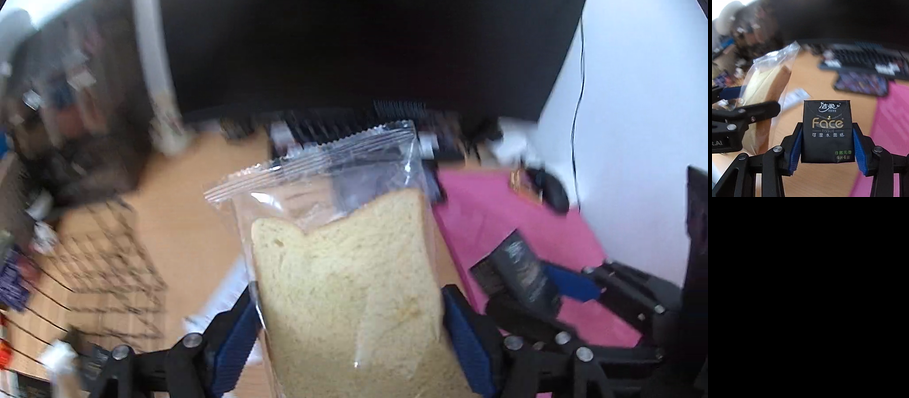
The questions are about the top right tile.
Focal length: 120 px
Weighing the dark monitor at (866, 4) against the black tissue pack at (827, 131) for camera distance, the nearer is the black tissue pack.
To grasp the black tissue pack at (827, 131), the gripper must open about 4.5 centimetres.
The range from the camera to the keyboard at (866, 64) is 36.5 centimetres.
